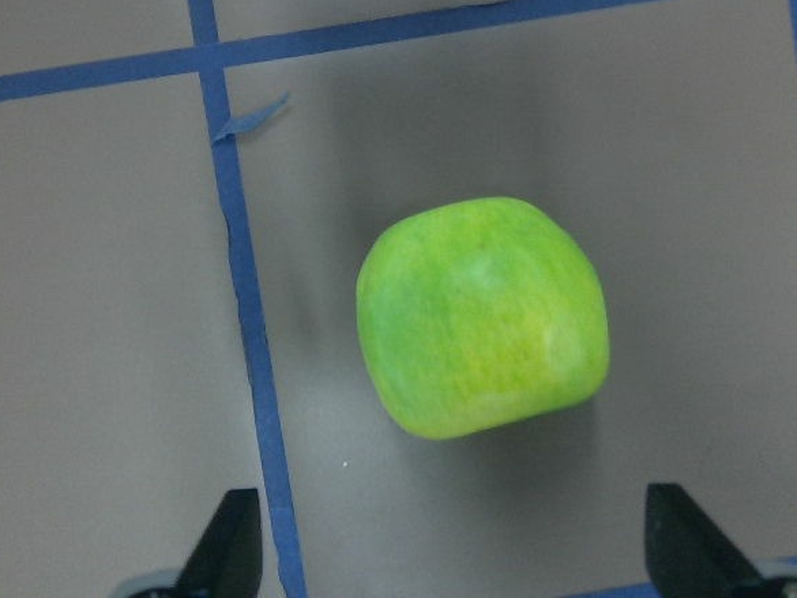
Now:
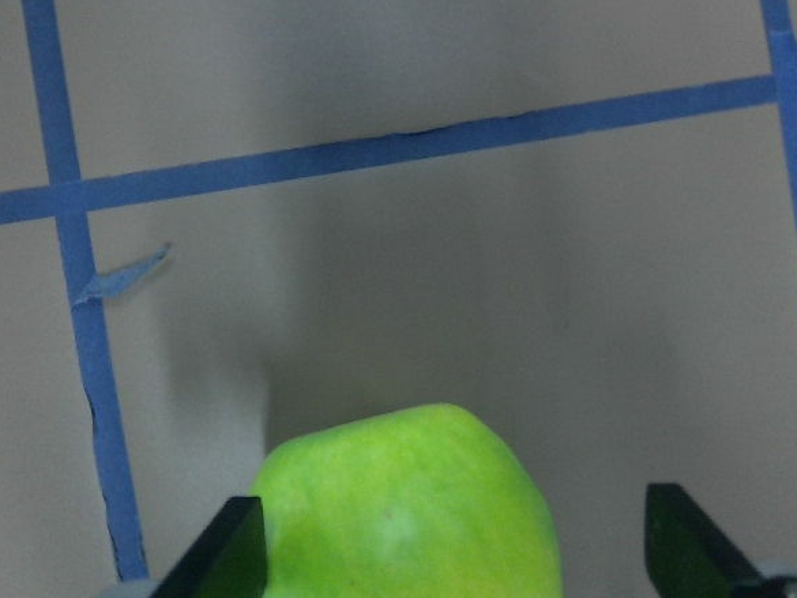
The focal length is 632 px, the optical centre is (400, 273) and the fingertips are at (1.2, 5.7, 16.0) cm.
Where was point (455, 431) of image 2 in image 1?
[526, 206]
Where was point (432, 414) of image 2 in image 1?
[507, 199]
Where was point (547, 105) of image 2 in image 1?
out of view
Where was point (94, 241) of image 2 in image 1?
[229, 91]
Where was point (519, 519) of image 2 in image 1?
[577, 261]
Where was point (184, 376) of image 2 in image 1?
[300, 200]
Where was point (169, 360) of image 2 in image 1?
[288, 187]
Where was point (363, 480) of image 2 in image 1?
[461, 229]
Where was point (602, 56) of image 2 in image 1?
out of view
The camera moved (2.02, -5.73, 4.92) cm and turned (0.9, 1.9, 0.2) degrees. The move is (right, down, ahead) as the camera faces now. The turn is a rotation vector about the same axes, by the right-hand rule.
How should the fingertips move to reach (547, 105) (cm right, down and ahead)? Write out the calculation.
In image 1: out of view, so can't triangulate
Estimated depth ≈ 20.5 cm
Right of the camera = (x - centre x) * depth / focal length = (547 - 400) * 20.5 / 632 = 4.8 cm
Down from the camera = (y - centre y) * depth / focal length = (105 - 273) * 20.5 / 632 = -5.4 cm
From the fingertips = (right, down, depth) - fingertips = (4.8, -5.4, 20.5) - (1.2, 5.7, 16.0) = (3.6, -11.1, 4.5) cm
Would the fingertips close on that exact spot? no
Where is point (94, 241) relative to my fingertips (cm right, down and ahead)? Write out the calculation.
In image 1: (229, 91)
Lens distortion: small
With the camera's turn undone = (229, 91) rotated by (-0.9, -1.9, -0.2) degrees = (206, 101)
Disparity in y = 101 - 241 = -140 px
Pixels from centre = 101 - 273 = -172 px
Depth = (focal length * move down - pixels from centre * move ahead) / disparity = (632 * (-5.73) - (-172) * 4.92) / (-140) = (-3621.36 - (-846.24)) / (-140) = -2775.12 / (-140) = 19.8 cm
Right of the camera = (x - centre x) * depth / focal length = (94 - 400) * 19.8 / 632 = -9.6 cm
Down from the camera = (y - centre y) * depth / focal length = (241 - 273) * 19.8 / 632 = -1.0 cm
From the fingertips = (right, down, depth) - fingertips = (-9.6, -1.0, 19.8) - (1.2, 5.7, 16.0) = (-10.8, -6.7, 3.8) cm
Would the fingertips close on that exact spot? no
